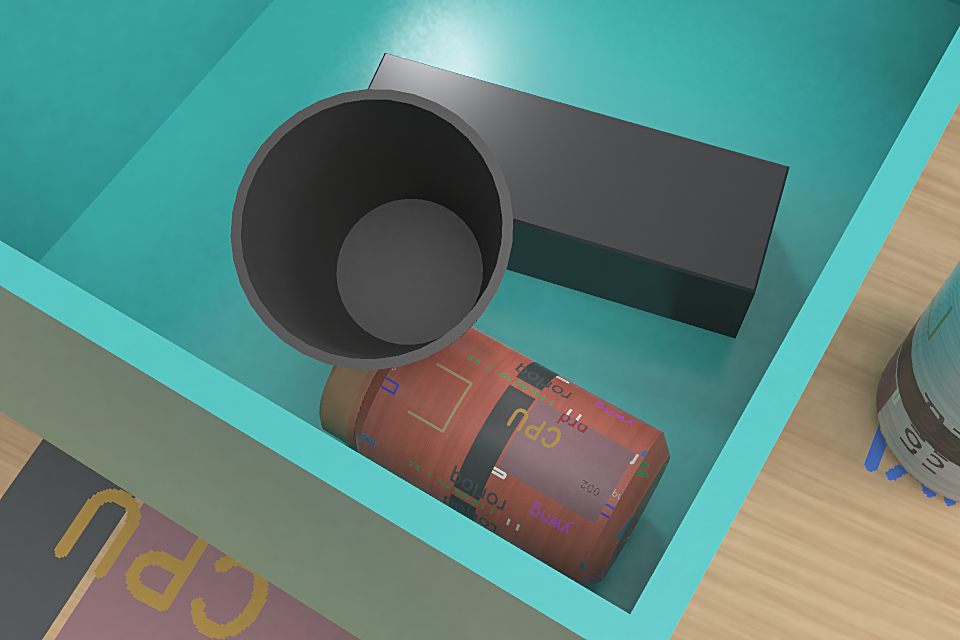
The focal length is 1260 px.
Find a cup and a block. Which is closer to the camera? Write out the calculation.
Cup: pixel (371, 229), depth ≈ 43.6 cm
Block: pixel (617, 200), depth ≈ 49.0 cm
Compare the depths: 43.6 < 49.0
Closer: cup
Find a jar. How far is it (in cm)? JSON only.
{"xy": [506, 448], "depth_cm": 42.1}
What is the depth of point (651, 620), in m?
0.287
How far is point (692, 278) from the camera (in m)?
0.478
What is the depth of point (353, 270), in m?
0.435
